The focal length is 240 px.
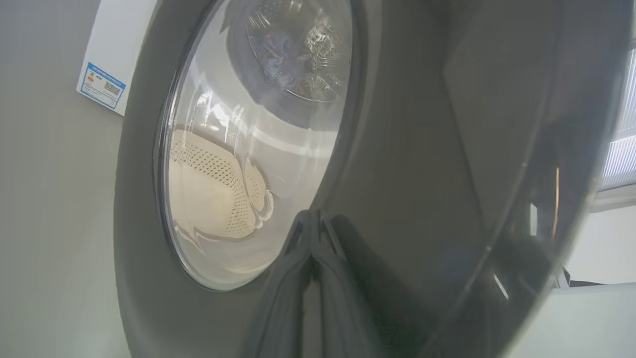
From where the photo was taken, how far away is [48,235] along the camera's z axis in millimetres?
376

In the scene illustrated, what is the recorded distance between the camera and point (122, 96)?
43.4 cm

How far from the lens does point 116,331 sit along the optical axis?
39.5 cm

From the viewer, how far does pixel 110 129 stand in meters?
0.486
